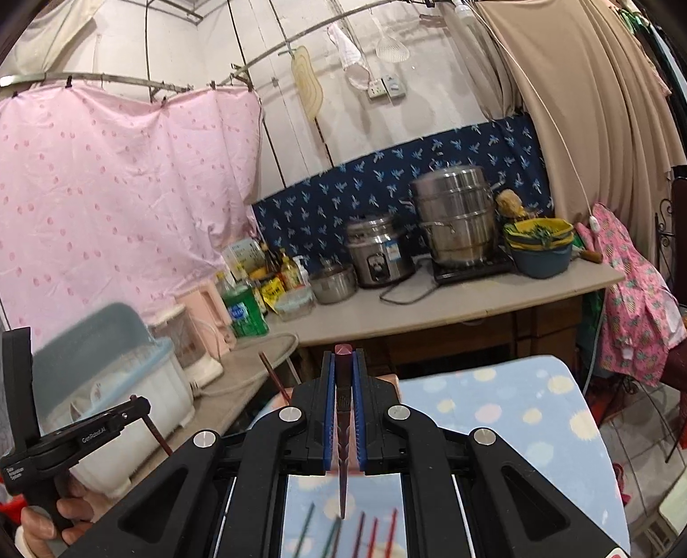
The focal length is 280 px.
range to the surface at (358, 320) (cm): 84.9
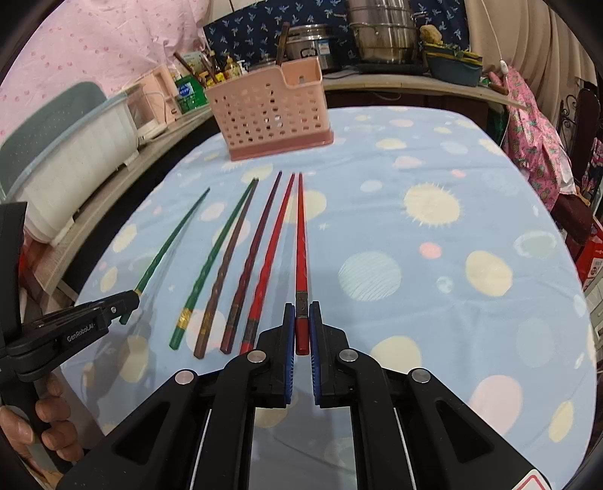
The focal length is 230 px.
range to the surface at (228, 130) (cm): 34.5
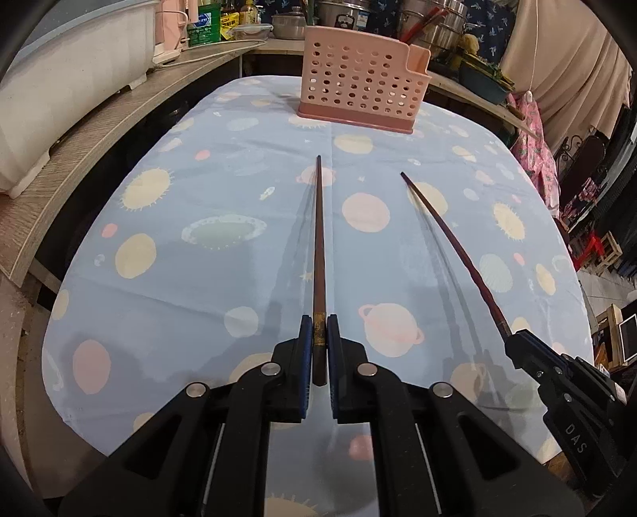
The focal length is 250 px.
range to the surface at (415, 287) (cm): 18.9
